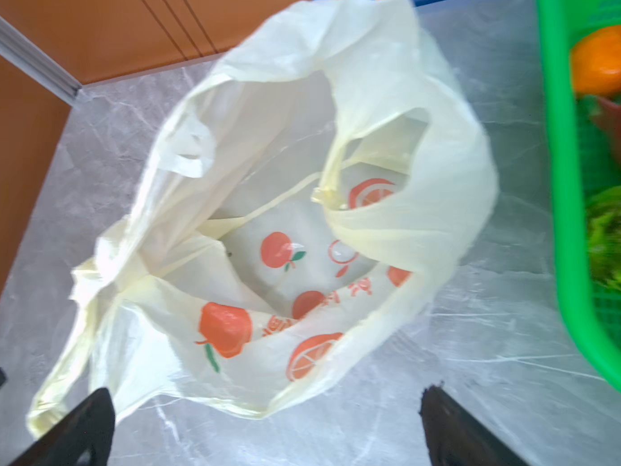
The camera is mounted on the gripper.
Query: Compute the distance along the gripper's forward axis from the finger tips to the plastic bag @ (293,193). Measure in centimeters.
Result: about 31.8 centimeters
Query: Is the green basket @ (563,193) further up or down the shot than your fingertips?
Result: up
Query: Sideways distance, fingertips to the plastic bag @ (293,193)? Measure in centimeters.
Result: 3.3 centimeters to the right
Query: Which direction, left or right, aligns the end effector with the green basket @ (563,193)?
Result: right
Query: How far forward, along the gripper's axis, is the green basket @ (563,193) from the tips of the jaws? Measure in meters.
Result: about 0.132 meters
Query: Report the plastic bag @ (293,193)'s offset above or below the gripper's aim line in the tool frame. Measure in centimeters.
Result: 5.2 centimeters down
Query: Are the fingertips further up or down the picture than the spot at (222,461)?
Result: up
